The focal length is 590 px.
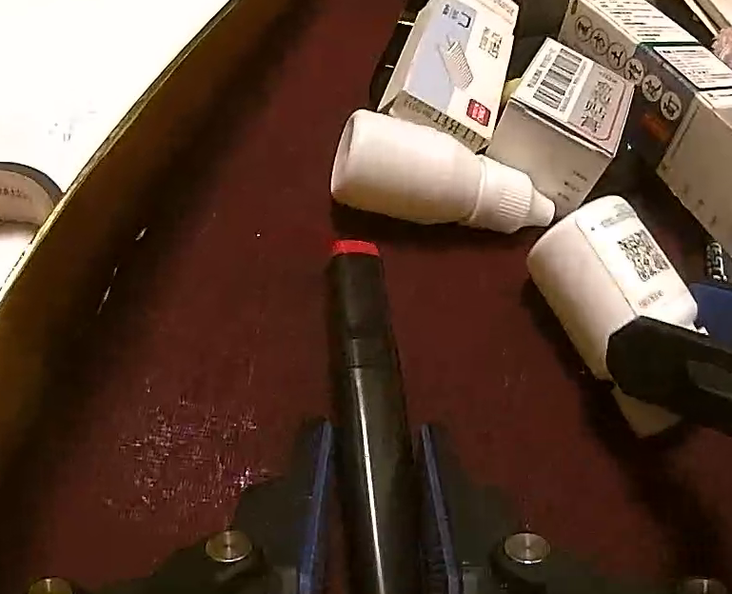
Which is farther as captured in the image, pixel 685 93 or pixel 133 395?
pixel 685 93

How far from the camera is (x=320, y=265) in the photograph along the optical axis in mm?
153

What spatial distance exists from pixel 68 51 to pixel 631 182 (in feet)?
0.670

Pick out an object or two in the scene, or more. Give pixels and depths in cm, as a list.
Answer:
- white dropper bottle [436,178]: 14.8 cm
- black marker pen [369,402]: 12.2 cm
- dark red table cloth [188,345]: 13.5 cm

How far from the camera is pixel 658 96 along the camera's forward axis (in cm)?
16.3

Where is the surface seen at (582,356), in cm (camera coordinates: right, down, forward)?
(5.5, 1.5, 14.2)

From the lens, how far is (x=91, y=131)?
0.163 meters

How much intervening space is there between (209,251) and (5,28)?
0.147 m

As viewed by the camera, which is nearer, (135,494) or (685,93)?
(135,494)

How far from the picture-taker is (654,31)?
17.0 cm

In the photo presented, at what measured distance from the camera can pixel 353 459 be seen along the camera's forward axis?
11.6 cm

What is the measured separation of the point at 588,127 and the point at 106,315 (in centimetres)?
13.7

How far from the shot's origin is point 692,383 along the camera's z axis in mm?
103

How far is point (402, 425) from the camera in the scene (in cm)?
12.1

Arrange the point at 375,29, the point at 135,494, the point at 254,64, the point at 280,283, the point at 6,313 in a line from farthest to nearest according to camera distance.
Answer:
the point at 375,29 → the point at 254,64 → the point at 280,283 → the point at 135,494 → the point at 6,313

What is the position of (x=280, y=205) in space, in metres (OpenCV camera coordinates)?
(-0.024, -0.026, 0.162)

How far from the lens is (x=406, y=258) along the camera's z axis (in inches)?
6.26

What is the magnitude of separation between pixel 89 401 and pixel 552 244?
11.7 cm
